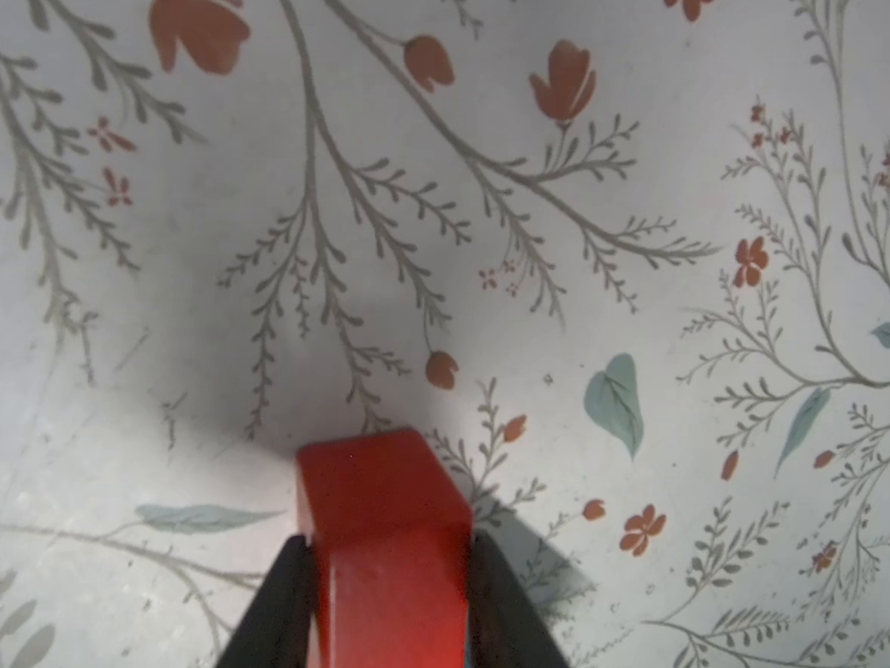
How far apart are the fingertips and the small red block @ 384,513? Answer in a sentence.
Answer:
The distance from the fingertips to the small red block @ 384,513 is 0.012 metres.
